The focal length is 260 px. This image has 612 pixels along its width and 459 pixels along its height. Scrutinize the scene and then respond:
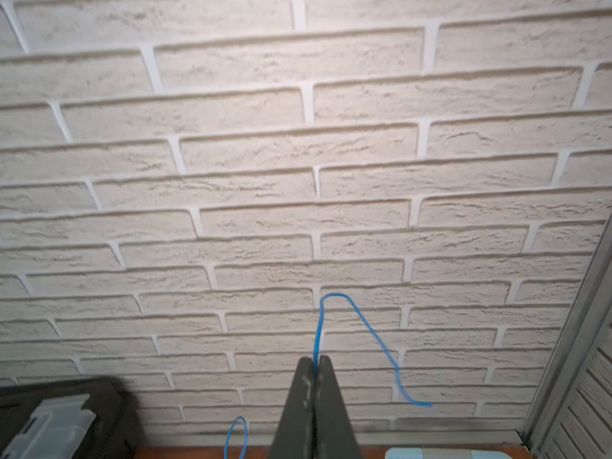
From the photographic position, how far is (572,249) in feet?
1.220

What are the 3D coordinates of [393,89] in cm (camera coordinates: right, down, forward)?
(10.2, -15.3, 29.9)

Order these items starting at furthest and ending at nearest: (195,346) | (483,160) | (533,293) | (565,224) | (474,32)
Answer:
(195,346) > (533,293) > (565,224) > (483,160) > (474,32)

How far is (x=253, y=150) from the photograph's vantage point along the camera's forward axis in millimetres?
340

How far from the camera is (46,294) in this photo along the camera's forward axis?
0.467m

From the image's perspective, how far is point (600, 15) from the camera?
25.8 centimetres

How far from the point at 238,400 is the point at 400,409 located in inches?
13.12

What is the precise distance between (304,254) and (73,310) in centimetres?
41.9

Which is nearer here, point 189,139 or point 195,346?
point 189,139

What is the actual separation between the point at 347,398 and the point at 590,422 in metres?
0.626

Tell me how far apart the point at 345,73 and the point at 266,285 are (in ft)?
1.006

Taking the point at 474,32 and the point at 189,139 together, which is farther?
the point at 189,139

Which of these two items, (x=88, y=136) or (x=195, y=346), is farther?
(x=195, y=346)

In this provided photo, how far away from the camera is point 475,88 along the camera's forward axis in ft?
0.964

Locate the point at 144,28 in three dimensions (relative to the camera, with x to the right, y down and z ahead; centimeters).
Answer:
(-17.6, -20.5, 29.0)

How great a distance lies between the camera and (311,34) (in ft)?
0.926

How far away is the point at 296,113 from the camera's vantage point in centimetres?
31.8

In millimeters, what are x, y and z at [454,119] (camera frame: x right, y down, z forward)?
(181, -124, 309)

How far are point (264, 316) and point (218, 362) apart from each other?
0.474 feet

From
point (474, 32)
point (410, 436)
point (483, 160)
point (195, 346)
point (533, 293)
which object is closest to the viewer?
point (474, 32)

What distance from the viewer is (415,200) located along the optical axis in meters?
0.354

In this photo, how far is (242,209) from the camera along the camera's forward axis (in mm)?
377

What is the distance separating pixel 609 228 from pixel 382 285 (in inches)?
12.48
